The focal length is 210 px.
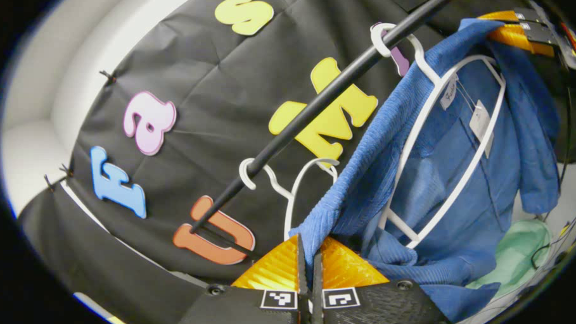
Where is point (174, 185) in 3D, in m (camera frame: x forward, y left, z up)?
(0.598, 0.378, -0.093)

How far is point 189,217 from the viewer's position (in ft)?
2.04

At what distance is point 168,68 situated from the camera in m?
0.53

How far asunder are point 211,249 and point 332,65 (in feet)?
2.78

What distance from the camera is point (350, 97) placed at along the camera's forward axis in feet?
2.04

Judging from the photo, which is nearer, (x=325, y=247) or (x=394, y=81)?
(x=325, y=247)

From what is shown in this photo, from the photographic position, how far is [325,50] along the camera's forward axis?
1.917ft

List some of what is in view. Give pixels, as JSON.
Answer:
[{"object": "white hanger", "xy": [453, 143]}, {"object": "black rail", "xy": [345, 80]}, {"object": "blue knit garment", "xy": [440, 169]}]

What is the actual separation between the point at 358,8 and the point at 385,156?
2.787ft

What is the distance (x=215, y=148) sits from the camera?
620 millimetres

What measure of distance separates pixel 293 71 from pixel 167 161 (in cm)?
52.8

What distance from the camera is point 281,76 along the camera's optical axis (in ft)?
1.95

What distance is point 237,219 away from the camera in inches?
26.22

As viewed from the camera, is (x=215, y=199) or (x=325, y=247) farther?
(x=215, y=199)

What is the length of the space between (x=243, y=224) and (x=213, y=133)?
0.36 m

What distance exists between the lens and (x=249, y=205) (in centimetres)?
66.8

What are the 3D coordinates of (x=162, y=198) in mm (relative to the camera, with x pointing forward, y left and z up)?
(589, 429, -148)

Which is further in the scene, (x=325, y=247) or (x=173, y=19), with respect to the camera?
(x=173, y=19)
